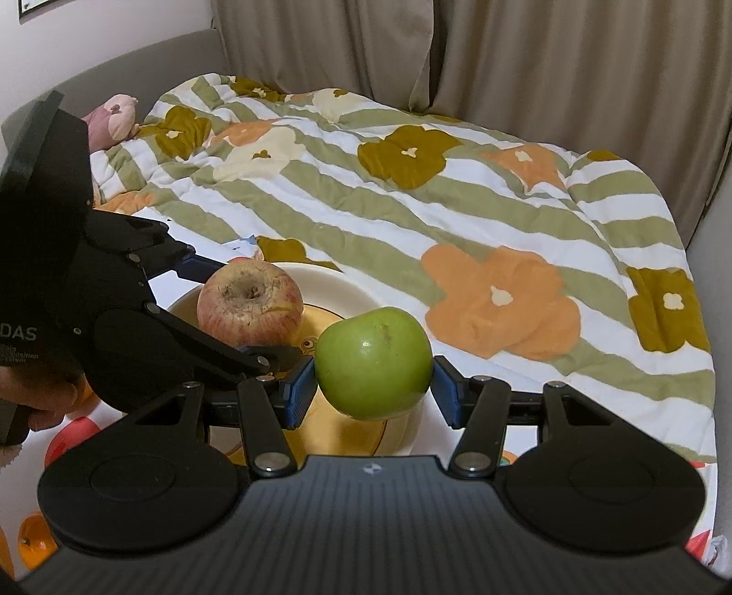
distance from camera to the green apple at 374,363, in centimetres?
11.8 cm
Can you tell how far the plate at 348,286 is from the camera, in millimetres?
249 mm
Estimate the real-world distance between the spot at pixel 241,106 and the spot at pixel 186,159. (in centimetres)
34.7 cm
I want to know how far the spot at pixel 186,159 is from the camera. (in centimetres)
90.6 cm
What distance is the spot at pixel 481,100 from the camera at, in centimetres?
98.4 cm
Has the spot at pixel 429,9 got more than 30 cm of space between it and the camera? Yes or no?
yes
